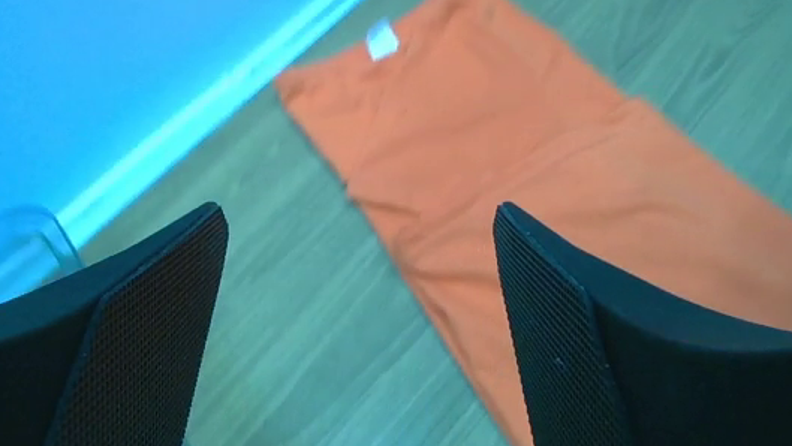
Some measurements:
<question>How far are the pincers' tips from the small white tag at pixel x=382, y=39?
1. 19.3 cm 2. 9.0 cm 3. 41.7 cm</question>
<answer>3.</answer>
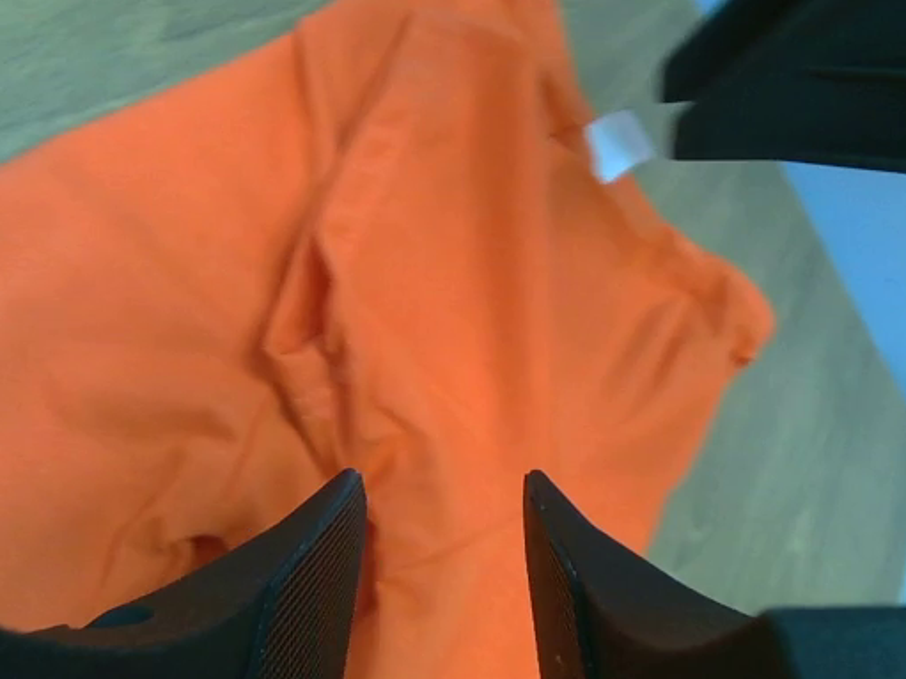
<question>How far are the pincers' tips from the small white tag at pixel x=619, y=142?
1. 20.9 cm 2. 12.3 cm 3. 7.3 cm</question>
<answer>1.</answer>
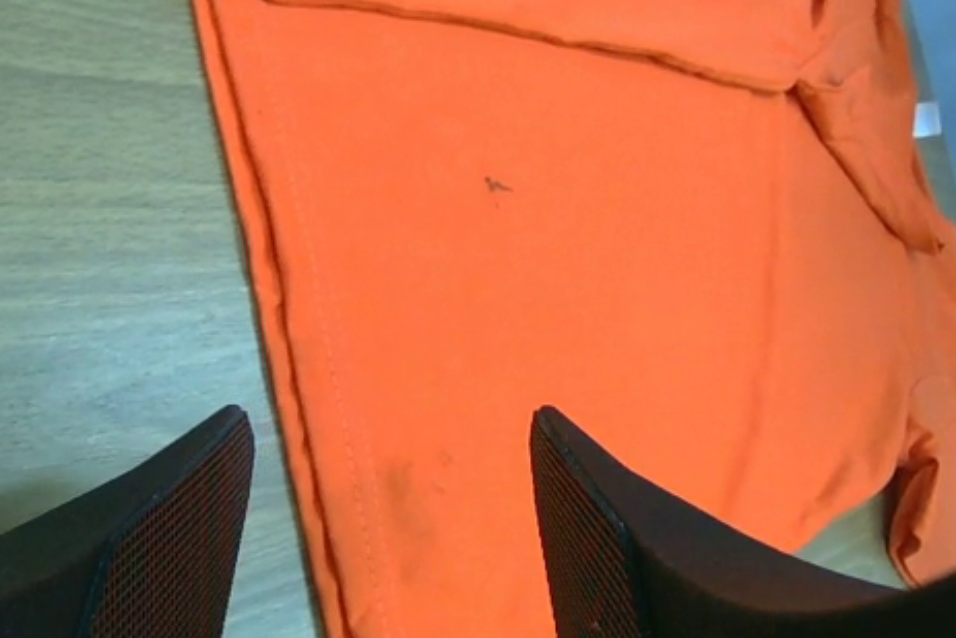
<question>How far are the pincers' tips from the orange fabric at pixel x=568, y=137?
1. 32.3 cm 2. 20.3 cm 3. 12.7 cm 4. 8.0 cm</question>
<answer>2.</answer>
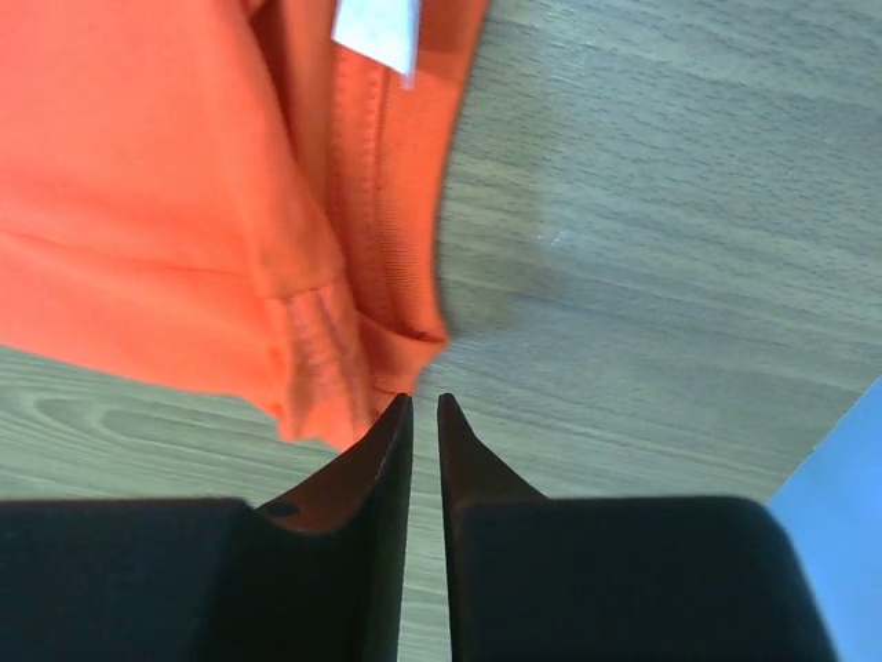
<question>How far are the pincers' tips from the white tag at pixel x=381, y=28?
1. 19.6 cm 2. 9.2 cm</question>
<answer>2.</answer>
